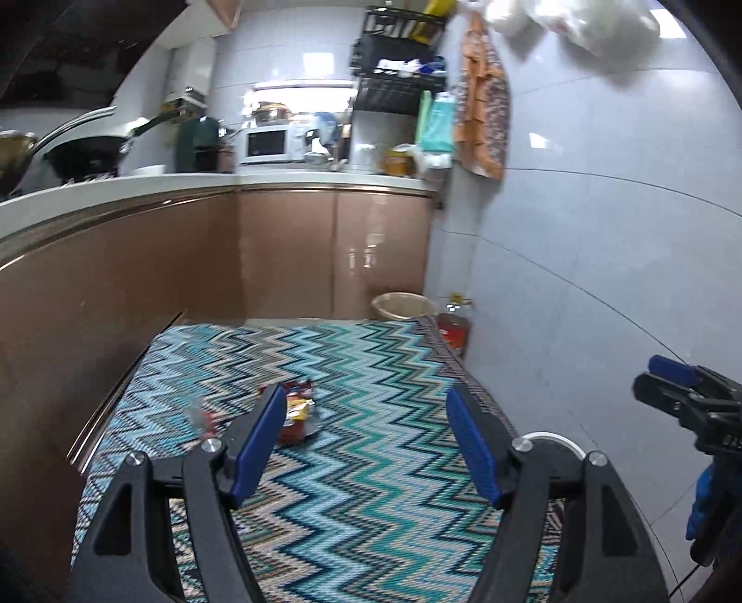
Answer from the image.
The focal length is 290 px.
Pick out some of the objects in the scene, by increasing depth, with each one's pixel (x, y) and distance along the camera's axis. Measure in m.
1. teal cloth: [383, 503], 0.253 m
2. cooking oil bottle: [454, 323], 1.193 m
3. trash can: [391, 306], 1.287 m
4. white microwave: [281, 143], 1.474 m

